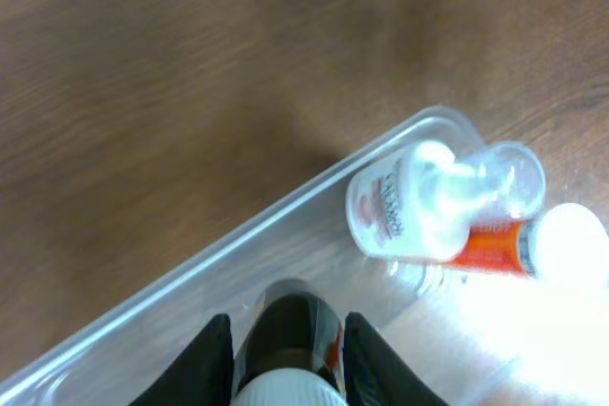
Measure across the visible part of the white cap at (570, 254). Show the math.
Actual size ≈ 3.4 cm
Edges: (570, 203), (570, 287)
Size in pixels = 287 − 203 = 84 px
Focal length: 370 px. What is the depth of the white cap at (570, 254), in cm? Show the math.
Depth = focal length × actual size ÷ size in pixels = 370 × 3.4 ÷ 84 = 15.0 cm
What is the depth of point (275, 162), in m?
0.276
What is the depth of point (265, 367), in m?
0.073
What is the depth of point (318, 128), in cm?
28.3
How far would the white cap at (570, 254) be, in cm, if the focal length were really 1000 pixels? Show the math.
Depth = focal length × actual size ÷ size in pixels = 1000 × 3.4 ÷ 84 = 40.5 cm
